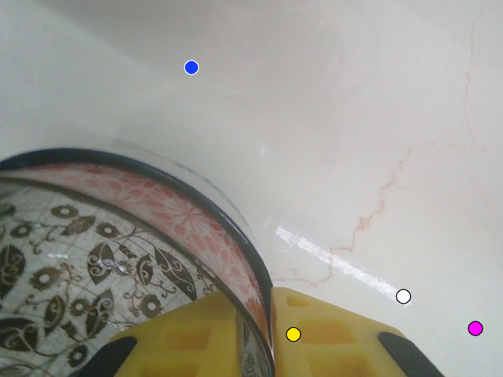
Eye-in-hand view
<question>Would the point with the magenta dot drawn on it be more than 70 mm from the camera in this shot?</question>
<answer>yes</answer>
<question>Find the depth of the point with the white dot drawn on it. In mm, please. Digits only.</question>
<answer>160</answer>
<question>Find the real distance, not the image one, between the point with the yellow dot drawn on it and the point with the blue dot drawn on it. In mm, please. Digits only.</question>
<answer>105</answer>
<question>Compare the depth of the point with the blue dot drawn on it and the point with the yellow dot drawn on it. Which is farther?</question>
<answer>point with the blue dot drawn on it</answer>
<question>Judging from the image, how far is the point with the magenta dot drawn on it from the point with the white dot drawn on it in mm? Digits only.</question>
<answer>45</answer>
